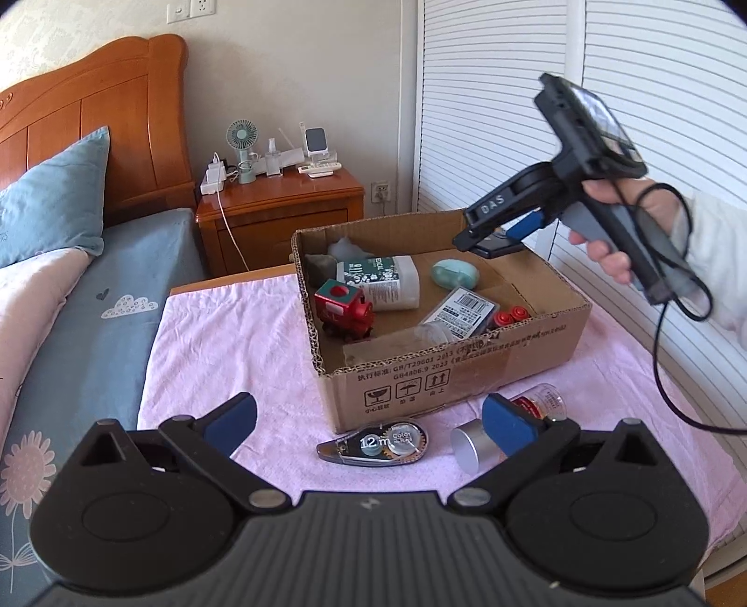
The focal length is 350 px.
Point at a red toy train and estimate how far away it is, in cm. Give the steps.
Pixel: (346, 314)
Opposite edges: (315, 303), (374, 318)
Size in the image = √((374 - 315)² + (318 - 303)²) = 61 px
True size ≈ 5.6 cm
Depth = focal length × true size / size in the image = 350 × 5.6 / 61 = 32.1 cm
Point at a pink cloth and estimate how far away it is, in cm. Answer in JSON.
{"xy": [224, 342], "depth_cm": 36.3}
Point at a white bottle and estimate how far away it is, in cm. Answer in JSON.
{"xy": [273, 157], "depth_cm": 100.0}
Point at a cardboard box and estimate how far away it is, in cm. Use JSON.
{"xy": [426, 380], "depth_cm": 25.9}
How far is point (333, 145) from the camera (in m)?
1.213
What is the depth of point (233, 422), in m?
0.111
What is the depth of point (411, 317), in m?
0.366
